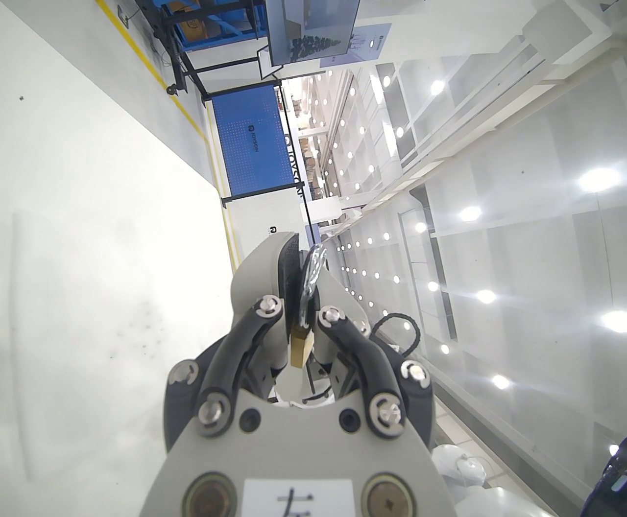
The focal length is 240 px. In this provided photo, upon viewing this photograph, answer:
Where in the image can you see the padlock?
(299,347)

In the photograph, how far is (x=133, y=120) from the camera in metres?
0.339

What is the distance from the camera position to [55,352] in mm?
178

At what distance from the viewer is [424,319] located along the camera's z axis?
6.458 meters

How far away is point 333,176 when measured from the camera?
7.625 meters

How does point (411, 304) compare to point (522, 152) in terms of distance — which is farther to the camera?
point (411, 304)

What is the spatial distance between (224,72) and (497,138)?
4.671m

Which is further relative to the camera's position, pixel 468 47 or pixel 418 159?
pixel 418 159

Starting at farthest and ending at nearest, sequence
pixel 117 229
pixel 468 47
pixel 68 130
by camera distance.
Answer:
pixel 468 47, pixel 117 229, pixel 68 130

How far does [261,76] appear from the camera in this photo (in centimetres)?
305.6

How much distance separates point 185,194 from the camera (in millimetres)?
490

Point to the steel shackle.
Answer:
(314,272)

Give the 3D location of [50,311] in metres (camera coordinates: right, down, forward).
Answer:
(-0.213, 0.044, 0.181)

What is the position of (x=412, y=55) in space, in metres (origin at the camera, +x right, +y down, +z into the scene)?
(1.529, -2.900, 3.137)

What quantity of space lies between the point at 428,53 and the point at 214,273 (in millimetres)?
4397

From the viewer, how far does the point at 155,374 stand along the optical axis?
0.988ft

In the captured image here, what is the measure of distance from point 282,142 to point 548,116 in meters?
4.101

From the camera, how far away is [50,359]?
0.174 metres

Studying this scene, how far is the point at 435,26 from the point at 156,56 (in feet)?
10.439
